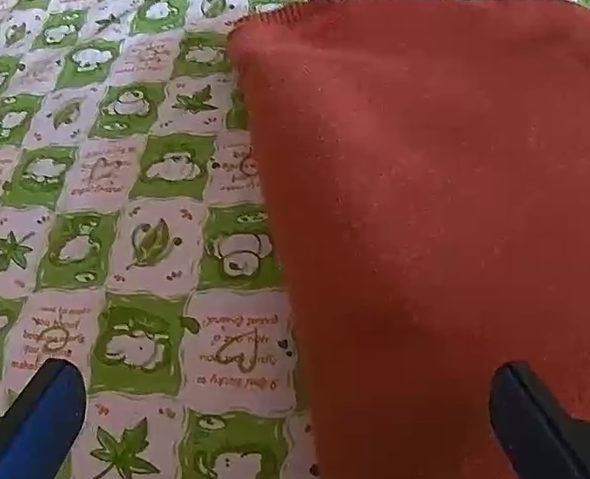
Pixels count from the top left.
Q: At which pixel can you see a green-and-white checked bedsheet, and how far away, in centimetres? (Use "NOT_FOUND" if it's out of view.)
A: (x=0, y=174), 28.7 cm
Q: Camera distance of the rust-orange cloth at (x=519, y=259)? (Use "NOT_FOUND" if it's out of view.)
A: roughly 17.4 cm
